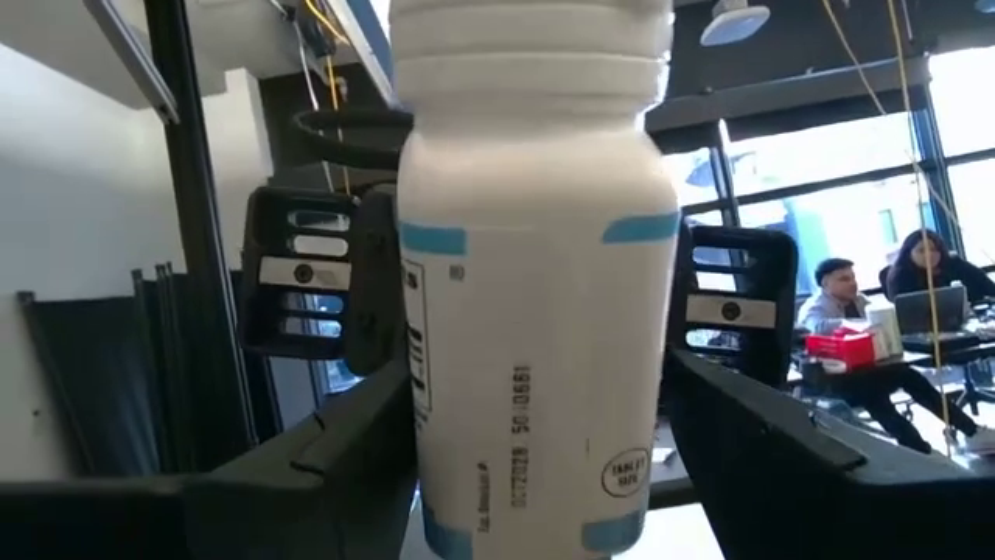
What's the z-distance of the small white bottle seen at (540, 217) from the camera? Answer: 6.5 cm
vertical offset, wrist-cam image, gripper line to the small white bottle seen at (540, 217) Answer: 4.0 cm up
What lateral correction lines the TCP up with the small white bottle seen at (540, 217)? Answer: 0.7 cm left
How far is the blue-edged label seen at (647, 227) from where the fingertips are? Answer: 4.8 cm
